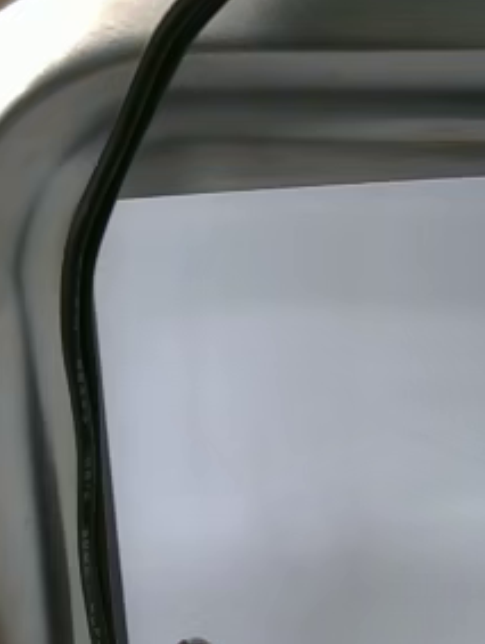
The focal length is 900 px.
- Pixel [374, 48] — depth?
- The distance between the lens and pixel [374, 48] is 9.6 cm.
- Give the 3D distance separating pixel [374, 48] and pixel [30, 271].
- Measured in 3D, the distance from pixel [374, 48] to pixel [30, 271] is 5.3 cm.
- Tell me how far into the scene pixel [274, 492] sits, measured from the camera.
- The camera is separated from pixel [274, 492] by 13.8 cm.
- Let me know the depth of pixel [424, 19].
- The camera sees pixel [424, 19] at a depth of 9.6 cm.
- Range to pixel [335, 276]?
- The range from the camera to pixel [335, 276] is 13.1 cm.
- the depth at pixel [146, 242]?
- The scene depth at pixel [146, 242] is 12.7 cm.
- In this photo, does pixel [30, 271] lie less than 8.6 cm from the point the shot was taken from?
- No.
